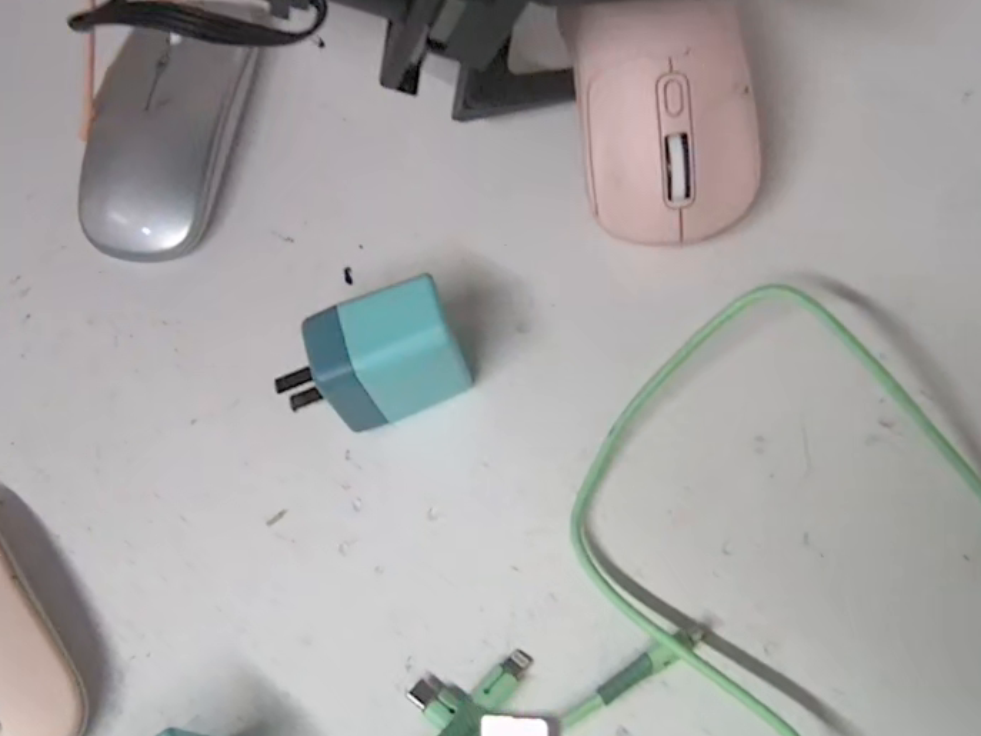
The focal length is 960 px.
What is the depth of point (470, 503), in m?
0.323
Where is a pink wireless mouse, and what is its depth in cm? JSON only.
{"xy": [661, 77], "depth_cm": 31.7}
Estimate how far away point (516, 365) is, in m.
0.336
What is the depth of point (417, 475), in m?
0.330
